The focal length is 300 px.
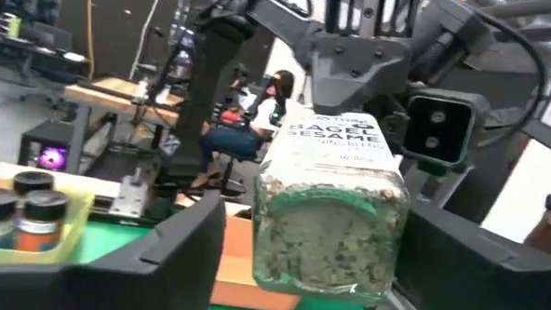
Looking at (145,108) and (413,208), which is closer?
(413,208)

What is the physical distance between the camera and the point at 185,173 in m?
0.566

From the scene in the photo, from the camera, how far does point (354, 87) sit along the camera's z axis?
0.166 meters

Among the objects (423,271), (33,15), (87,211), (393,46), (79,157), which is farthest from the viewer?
(33,15)

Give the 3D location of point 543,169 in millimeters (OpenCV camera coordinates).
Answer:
(1305, 73, 1450)

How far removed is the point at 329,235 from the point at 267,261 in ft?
0.066

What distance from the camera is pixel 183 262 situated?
6.8cm

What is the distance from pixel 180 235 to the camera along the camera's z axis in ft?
0.230

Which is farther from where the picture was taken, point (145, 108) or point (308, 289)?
point (145, 108)

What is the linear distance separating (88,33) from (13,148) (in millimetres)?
1726

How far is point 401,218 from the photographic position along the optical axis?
0.083 metres

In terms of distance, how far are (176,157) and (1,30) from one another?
4074mm

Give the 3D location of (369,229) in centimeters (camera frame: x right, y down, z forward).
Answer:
(2.6, 2.1, 8.5)

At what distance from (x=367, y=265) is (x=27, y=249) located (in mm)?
417

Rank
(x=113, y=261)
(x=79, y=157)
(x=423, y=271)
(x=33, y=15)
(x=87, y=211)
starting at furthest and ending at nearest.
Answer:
1. (x=33, y=15)
2. (x=79, y=157)
3. (x=87, y=211)
4. (x=423, y=271)
5. (x=113, y=261)

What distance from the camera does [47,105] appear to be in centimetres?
381.6

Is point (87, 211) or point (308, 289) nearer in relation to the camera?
point (308, 289)

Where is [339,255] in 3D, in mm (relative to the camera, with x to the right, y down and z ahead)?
(19, 30, 89)

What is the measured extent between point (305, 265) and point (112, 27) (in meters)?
4.245

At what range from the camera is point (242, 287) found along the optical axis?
0.423m

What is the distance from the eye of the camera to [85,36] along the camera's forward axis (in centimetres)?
348.6

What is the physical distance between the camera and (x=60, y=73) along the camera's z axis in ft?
11.779
